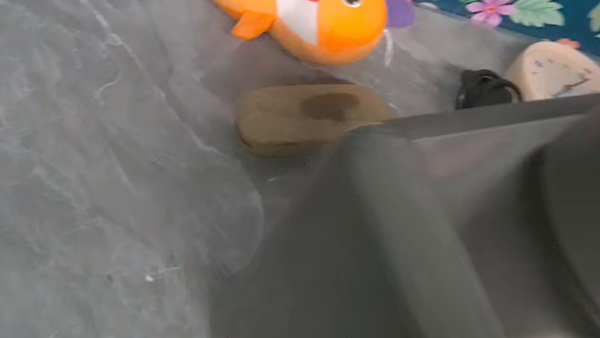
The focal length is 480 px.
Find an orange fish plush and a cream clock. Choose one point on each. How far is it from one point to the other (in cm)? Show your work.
Orange fish plush: at (310, 1), depth: about 46.0 cm
Cream clock: at (552, 72), depth: about 57.6 cm
Offset across the image: about 31.5 cm
Depth offset = 57.6 - 46.0 = 11.6 cm
Total distance = sqrt(offset across the image^2 + depth offset^2) = sqrt(31.5^2 + 11.6^2) = 33.6 cm
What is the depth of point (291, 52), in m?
0.506
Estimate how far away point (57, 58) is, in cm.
47.3
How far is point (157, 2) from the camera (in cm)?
54.0
